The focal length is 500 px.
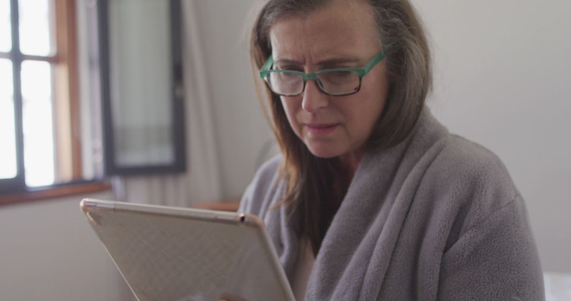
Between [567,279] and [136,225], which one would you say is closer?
[136,225]

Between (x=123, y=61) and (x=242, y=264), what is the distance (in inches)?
78.7

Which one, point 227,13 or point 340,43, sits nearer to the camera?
point 340,43

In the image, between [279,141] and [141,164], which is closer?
[279,141]

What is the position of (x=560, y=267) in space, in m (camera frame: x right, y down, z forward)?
(0.92, 0.39, 1.67)

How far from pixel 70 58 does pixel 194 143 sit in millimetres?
725

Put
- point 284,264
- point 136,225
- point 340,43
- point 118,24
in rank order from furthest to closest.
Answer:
point 118,24 → point 284,264 → point 340,43 → point 136,225

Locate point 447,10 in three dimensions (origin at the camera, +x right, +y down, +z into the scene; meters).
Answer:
(0.61, -0.53, 1.88)

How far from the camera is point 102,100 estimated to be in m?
2.28

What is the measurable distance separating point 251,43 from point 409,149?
1.23ft

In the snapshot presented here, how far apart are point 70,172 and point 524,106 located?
2.04m

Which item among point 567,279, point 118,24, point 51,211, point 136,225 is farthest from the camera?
point 118,24

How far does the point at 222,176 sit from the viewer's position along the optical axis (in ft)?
9.17

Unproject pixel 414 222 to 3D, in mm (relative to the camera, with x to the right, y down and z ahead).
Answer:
(203, 112, 785)

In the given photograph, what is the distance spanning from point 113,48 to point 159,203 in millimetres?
779

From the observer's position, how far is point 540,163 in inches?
67.1

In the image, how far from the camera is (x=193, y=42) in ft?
8.42

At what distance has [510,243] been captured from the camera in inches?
27.7

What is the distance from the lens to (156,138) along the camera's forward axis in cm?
247

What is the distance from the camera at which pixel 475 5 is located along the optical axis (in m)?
1.83

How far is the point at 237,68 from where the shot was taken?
2660 mm

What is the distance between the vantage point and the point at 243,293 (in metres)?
0.59

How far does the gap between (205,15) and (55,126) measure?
0.96 m
